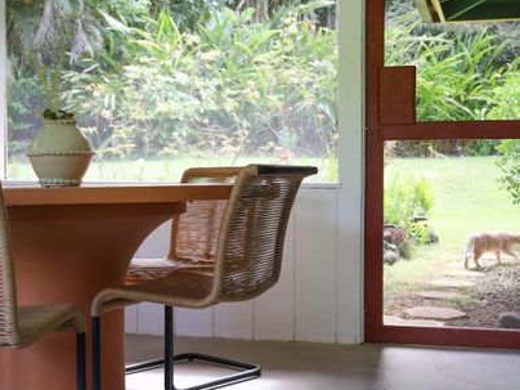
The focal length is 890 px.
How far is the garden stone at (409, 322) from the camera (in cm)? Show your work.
Edge pixels: (382, 320), (444, 325)
Actual span ≈ 30.7 cm
Apparent span = √((444 − 382)² + (325 − 320)²) = 62 px
Depth = focal length × actual span / apparent span = 890 × 30.7 / 62 = 440.7 cm
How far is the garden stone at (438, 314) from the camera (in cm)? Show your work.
Edge pixels: (404, 311), (466, 316)
Actual span ≈ 31.0 cm
Apparent span = √((466 − 404)² + (316 − 311)²) = 62 px
Depth = focal length × actual span / apparent span = 890 × 31.0 / 62 = 445.0 cm
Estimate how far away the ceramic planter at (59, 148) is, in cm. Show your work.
Edge pixels: (59, 111), (59, 186)
Actual span ≈ 26.1 cm
Apparent span = 186 − 111 = 75 px
Depth = focal length × actual span / apparent span = 890 × 26.1 / 75 = 309.7 cm
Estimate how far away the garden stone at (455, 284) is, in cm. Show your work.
Edge pixels: (429, 282), (475, 286)
Actual span ≈ 22.4 cm
Apparent span = √((475 − 429)² + (286 − 282)²) = 46 px
Depth = focal length × actual span / apparent span = 890 × 22.4 / 46 = 433.4 cm
